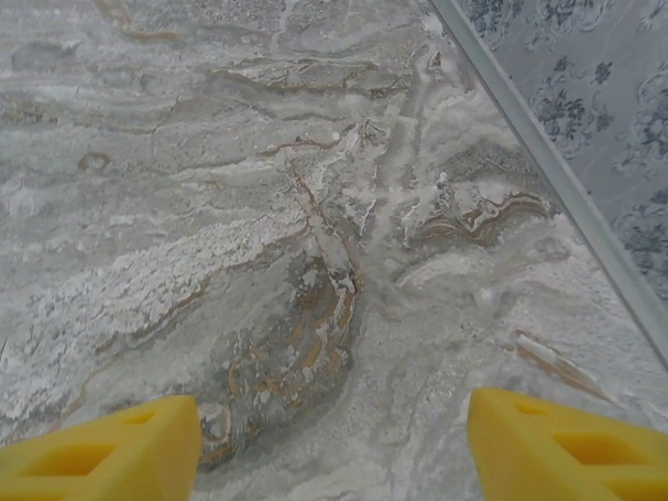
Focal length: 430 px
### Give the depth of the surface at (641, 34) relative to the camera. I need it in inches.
10.1 inches or so.

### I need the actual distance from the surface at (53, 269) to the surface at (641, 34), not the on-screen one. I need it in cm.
Just about 34.3 centimetres.

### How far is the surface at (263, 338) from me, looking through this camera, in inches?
It's about 7.3 inches away.

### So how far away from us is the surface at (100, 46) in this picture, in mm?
237 millimetres or so.

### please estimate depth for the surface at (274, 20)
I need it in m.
Somewhere near 0.268 metres.

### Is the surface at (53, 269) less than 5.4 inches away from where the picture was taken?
no

